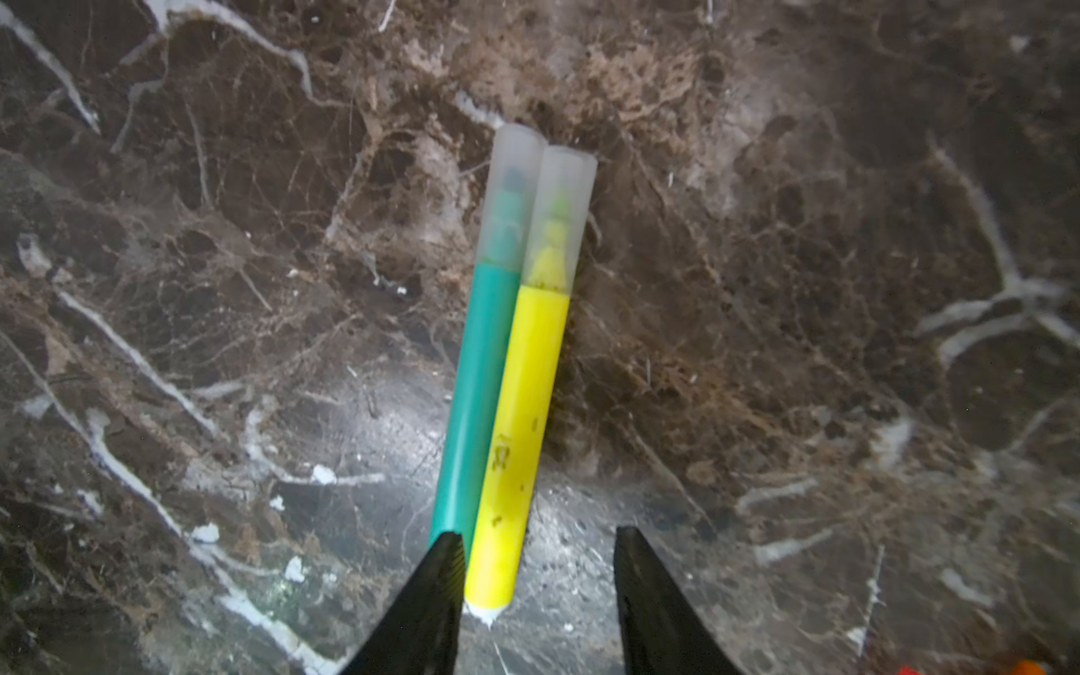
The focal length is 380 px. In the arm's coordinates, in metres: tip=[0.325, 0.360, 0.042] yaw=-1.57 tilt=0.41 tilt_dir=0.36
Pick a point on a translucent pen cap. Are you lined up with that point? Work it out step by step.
Translucent pen cap: at (567, 167)
Spot straight below the gripper: (554, 491)
Gap right in the image ≈ 0.005 m
Gap up in the image ≈ 0.092 m
Image right, in the arm's axes = (cos(yaw), sin(yaw)) = (cos(-1.57), sin(-1.57)) = (0.001, -1.000)
Image up, in the arm's axes = (-sin(yaw), cos(yaw)) = (1.000, 0.001)
Move = gap right × image right + gap up × image up = 0.005 × (0.001, -1.000) + 0.092 × (1.000, 0.001) = (0.092, -0.005) m
New position = tip + move = (0.325, 0.360) + (0.092, -0.005) = (0.417, 0.355) m
Length of the move = √(0.092² + (-0.005)²) = 0.092 m
Lined up (within 0.02 m)? 0.092 ≥ 0.02, so no
